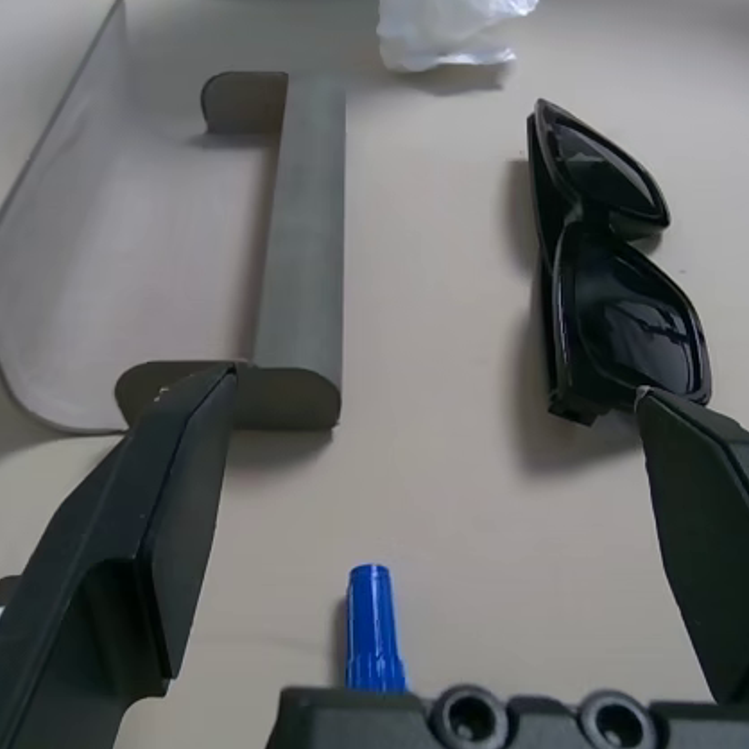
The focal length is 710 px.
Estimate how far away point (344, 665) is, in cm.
15.5
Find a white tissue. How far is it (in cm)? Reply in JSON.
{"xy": [430, 25], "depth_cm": 31.8}
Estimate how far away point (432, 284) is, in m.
0.238
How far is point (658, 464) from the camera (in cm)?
11.6
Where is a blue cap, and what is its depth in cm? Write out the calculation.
Location: (373, 667)
Endpoints: (348, 628), (395, 628)
Apparent size = 395 - 348 = 47 px
True size: about 1.0 cm
Depth = focal length * true size / apparent size = 710 * 1.0 / 47 = 15.1 cm
